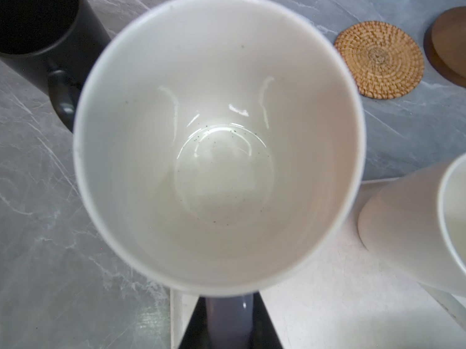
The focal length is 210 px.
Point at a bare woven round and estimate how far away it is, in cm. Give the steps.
Location: (381, 54)
Edge pixels: (363, 22), (402, 95)
Span in pixels = √((402 - 363)² + (95 - 22)²) = 83 px
Physical span ≈ 10.5 cm
Distance from the camera = focal length · physical span / span in pixels = 210 · 10.5 / 83 = 26.6 cm
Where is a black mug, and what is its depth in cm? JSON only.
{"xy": [59, 54], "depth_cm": 15.6}
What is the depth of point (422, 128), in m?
0.238
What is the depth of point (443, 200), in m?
0.112
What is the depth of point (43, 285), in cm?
20.5
